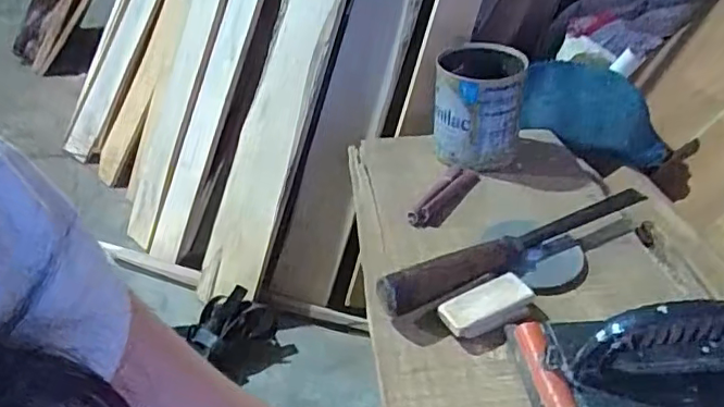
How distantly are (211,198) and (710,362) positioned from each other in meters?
0.822

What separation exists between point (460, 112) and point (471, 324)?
0.268 meters

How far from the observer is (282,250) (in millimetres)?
1044

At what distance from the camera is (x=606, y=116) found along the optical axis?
2.444 ft

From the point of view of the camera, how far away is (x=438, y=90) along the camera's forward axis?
67.4 centimetres

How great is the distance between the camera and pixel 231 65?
1007 millimetres

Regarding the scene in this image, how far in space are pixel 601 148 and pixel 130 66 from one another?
91.9 cm

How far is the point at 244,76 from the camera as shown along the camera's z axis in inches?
38.98

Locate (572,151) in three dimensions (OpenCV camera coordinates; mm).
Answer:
(266, -65, 765)

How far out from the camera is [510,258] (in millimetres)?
531

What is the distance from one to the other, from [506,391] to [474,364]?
0.034m

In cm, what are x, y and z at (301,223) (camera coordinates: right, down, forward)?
(-10.2, 3.4, 102.2)

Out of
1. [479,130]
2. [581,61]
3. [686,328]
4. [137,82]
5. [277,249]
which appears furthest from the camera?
[137,82]

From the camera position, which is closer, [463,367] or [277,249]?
[463,367]

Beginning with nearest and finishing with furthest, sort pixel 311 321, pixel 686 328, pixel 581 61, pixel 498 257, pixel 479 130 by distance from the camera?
1. pixel 686 328
2. pixel 498 257
3. pixel 479 130
4. pixel 581 61
5. pixel 311 321

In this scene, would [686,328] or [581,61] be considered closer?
[686,328]

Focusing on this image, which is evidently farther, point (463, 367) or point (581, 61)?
point (581, 61)

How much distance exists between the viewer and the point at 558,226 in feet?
1.887

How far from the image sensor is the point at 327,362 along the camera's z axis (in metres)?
0.911

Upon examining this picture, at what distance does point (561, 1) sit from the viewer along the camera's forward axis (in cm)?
107.9

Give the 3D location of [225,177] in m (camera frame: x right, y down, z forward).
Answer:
(-0.238, -0.045, 1.056)

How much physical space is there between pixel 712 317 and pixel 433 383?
0.660 ft

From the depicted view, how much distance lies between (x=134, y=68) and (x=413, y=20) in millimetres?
622
